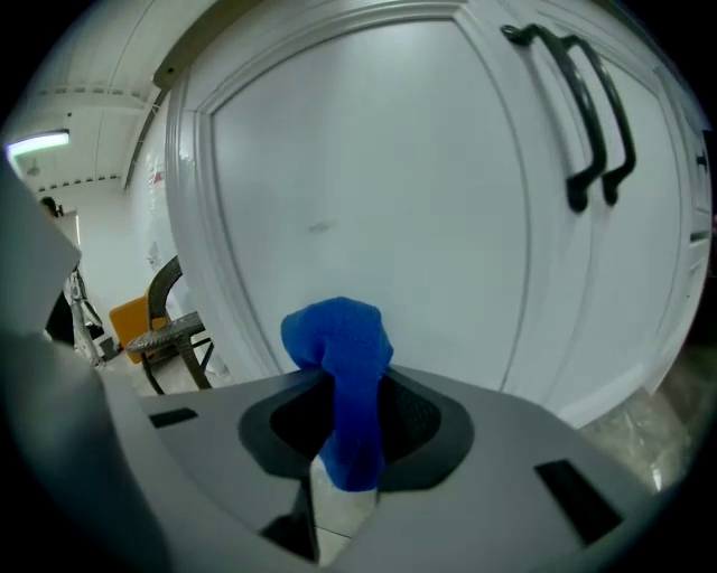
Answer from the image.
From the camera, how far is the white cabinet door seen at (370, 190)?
about 3.0 inches

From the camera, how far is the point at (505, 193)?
about 2.4 inches

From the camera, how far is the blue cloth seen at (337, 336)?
about 3.5 inches

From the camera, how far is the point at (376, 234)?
about 3.3 inches

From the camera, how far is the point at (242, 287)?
about 4.6 inches

